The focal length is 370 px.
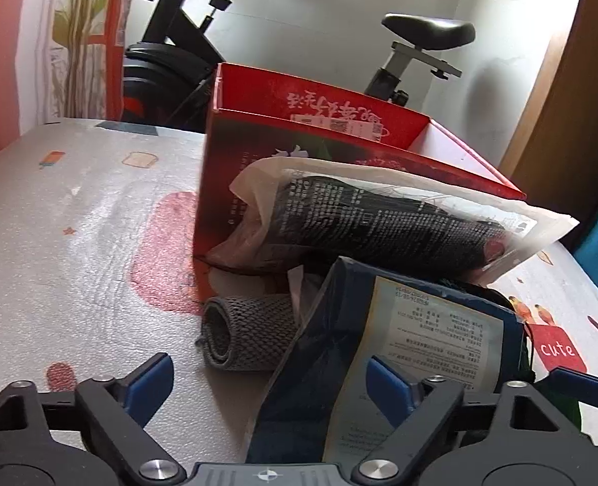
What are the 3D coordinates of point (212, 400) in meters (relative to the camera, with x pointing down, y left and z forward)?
(0.094, 0.051, 0.205)

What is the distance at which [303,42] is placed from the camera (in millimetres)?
1072

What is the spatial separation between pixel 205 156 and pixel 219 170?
0.049 feet

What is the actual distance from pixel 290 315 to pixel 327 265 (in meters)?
0.047

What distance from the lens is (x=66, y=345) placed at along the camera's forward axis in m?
0.199

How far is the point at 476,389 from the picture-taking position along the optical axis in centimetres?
18.2

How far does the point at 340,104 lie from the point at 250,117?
258 mm

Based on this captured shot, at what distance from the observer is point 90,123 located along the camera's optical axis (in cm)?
50.5

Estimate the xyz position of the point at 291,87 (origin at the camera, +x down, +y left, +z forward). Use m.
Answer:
(-0.198, 0.006, 0.446)

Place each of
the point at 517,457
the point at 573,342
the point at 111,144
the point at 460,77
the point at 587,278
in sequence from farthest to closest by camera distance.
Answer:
1. the point at 460,77
2. the point at 587,278
3. the point at 111,144
4. the point at 573,342
5. the point at 517,457

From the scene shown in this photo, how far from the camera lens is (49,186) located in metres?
0.329

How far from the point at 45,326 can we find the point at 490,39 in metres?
1.122

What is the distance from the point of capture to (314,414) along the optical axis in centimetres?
17.9

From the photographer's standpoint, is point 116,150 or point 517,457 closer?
point 517,457

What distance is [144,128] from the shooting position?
0.534 m

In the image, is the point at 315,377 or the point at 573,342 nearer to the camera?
the point at 315,377

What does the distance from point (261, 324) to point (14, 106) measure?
0.460 m

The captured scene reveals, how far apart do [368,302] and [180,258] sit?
17.6 centimetres

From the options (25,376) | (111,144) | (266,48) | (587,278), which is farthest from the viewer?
(266,48)

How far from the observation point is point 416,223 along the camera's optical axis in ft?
0.821

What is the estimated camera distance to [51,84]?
453mm

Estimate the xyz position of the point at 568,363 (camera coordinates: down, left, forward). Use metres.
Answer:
(0.130, -0.319, 0.334)

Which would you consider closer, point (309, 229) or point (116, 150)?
point (309, 229)
